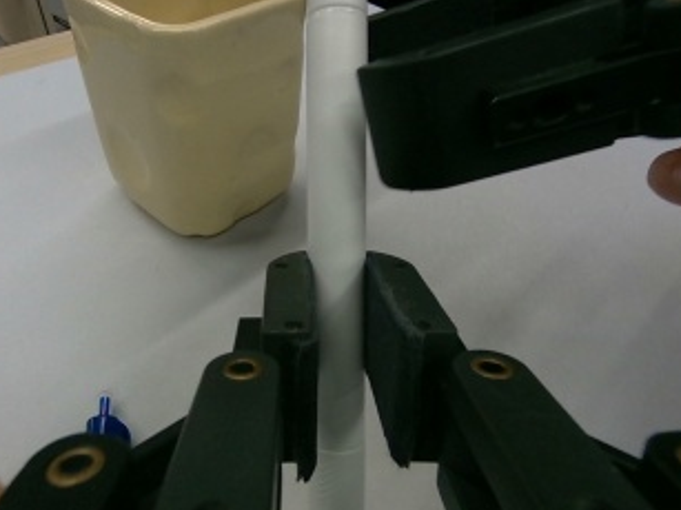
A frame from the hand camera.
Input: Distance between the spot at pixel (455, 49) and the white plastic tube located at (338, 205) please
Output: 32 mm
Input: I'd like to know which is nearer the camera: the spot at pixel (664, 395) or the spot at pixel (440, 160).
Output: The spot at pixel (440, 160)
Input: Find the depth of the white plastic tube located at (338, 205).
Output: 89 mm
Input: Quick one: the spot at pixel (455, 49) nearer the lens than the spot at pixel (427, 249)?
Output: Yes
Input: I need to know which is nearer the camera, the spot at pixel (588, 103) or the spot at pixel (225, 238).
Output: The spot at pixel (588, 103)
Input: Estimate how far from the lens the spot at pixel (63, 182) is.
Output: 268 mm
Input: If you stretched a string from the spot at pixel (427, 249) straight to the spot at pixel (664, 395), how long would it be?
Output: 124 mm
